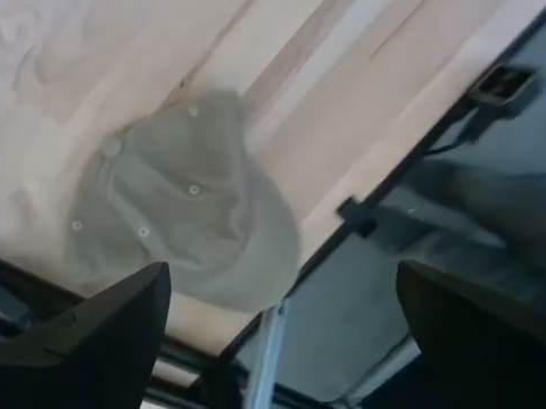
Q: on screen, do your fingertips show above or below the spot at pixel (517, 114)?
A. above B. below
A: B.
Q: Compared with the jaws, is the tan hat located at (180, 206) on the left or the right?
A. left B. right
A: A.
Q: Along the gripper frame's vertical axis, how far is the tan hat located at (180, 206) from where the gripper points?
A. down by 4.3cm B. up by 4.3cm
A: A.
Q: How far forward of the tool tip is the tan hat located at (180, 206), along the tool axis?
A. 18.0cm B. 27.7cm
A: A.
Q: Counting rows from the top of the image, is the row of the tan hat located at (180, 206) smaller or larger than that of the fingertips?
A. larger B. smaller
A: B.
